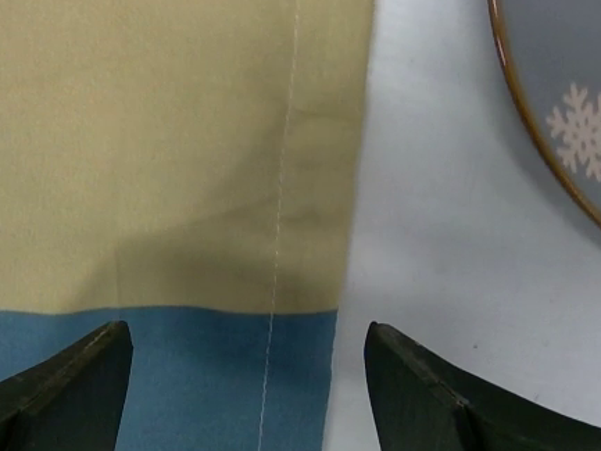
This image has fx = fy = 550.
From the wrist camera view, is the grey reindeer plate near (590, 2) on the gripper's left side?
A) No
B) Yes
A
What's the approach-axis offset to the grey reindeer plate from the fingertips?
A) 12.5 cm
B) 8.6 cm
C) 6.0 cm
C
